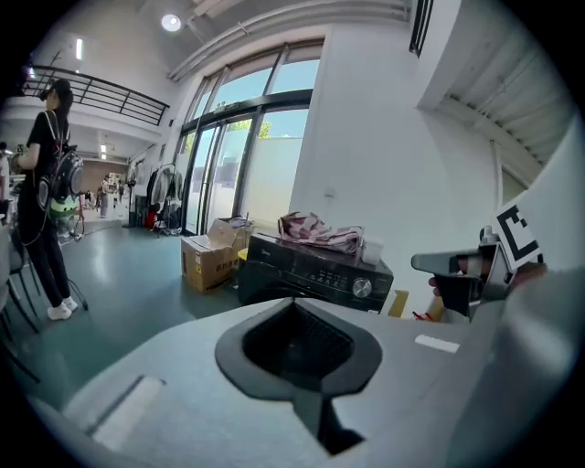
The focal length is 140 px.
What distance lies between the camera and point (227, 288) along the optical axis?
1.411 meters

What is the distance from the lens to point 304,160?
50.57 inches

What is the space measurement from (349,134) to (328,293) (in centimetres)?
140.7

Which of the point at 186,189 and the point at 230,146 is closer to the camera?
the point at 230,146

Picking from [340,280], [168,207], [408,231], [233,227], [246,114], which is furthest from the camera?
[168,207]

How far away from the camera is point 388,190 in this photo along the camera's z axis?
1.062m

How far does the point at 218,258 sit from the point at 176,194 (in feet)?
7.182

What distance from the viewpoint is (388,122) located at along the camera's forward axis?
972mm

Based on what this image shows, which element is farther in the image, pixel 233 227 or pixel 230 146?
pixel 230 146

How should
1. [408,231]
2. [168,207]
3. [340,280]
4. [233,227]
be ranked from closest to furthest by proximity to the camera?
[340,280] → [408,231] → [233,227] → [168,207]

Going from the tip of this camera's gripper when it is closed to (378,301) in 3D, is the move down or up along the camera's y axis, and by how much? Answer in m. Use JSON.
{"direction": "down", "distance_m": 0.180}

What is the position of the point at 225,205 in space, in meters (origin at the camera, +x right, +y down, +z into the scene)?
(-1.099, -0.442, 2.093)

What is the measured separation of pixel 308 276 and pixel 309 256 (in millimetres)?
75

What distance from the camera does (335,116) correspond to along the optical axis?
3.769ft

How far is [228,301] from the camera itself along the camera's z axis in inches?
48.12

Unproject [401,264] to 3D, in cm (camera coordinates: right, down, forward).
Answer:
(100.8, 30.0, 107.6)

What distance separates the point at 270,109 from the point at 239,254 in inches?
85.86

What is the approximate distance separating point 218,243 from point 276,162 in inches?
49.87

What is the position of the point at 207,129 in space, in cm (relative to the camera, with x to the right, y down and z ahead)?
(-177.8, -213.5, 219.1)

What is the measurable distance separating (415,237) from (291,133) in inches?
74.95

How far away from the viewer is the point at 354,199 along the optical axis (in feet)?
3.866

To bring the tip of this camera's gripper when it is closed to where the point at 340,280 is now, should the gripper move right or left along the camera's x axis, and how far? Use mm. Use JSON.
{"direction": "right", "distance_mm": 152}

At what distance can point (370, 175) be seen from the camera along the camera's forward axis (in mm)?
1105

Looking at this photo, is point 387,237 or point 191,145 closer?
point 387,237

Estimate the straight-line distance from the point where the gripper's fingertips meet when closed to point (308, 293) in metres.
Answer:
0.421

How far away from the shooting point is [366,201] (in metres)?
1.144

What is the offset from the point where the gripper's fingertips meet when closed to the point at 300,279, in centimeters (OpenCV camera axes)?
(1.8, 12.1, 38.6)
